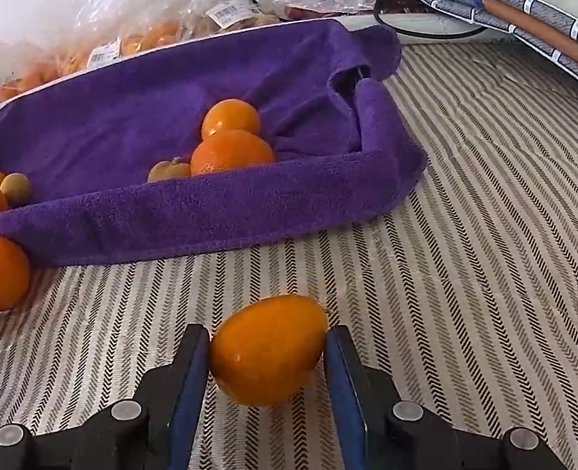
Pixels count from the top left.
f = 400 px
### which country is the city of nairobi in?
nairobi is in kenya.

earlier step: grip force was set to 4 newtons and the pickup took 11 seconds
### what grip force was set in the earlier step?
4 newtons

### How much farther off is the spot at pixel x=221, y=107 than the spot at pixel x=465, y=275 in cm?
5.4

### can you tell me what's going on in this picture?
a black gripper has an orange fruit between its fingers above a striped cloth, with a purple cloth holding more round items behind it.

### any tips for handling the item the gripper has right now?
hold it gently but firmly so it doesn't get squashed or slip out.

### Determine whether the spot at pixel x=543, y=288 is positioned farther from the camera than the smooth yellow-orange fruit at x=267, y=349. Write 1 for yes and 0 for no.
1

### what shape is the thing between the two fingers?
rounded, slightly oval

